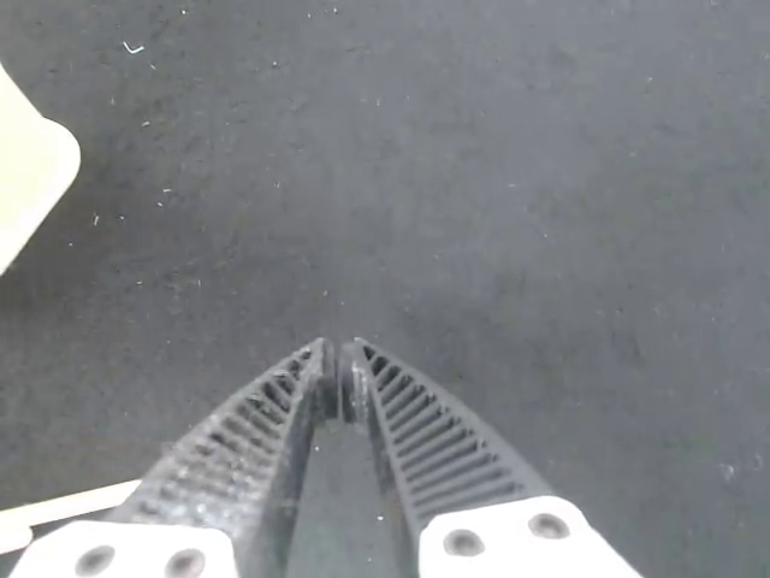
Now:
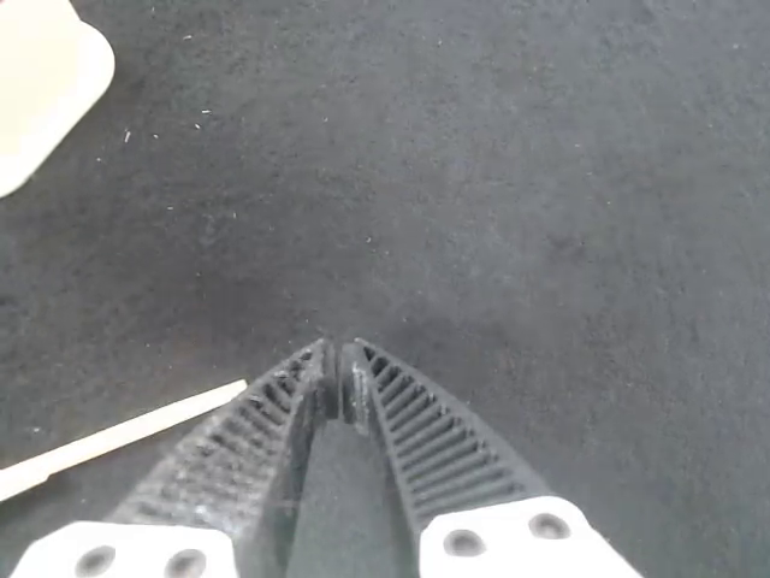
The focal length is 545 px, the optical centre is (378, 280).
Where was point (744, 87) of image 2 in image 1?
[665, 111]
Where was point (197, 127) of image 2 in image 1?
[160, 204]
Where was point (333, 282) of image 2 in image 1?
[297, 335]
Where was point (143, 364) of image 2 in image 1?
[124, 433]
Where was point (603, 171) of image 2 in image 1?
[539, 205]
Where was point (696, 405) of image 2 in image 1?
[647, 415]
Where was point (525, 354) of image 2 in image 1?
[482, 384]
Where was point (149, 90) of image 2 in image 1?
[113, 175]
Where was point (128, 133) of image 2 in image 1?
[96, 217]
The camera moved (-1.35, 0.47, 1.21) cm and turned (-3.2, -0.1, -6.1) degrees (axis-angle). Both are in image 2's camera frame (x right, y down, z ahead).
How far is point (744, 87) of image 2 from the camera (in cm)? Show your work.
Same point in image 1: (665, 111)
Lens distortion: small
Corrected for the turn = (665, 111) rotated by (3.2, 0.1, 6.1) degrees = (690, 109)
Disparity in x = 690 - 744 = -54 px
Pixels from centre = 690 - 378 = 312 px
Depth = (focal length * move right - pixels from centre * move ahead) / disparity = (545 * (-1.35) - 312 * 1.21) / (-54) = (-735.75 - 377.52) / (-54) = -1113.27 / (-54) = 20.6 cm
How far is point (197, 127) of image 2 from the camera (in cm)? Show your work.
Same point in image 1: (160, 204)
Lens distortion: small
Corrected for the turn = (160, 204) rotated by (3.2, 0.1, 6.1) degrees = (170, 150)
Disparity in x = 170 - 197 = -27 px
Pixels from centre = 170 - 378 = -208 px
Depth = (focal length * move right - pixels from centre * move ahead) / disparity = (545 * (-1.35) - (-208) * 1.21) / (-27) = (-735.75 - (-251.68)) / (-27) = -484.07 / (-27) = 17.9 cm
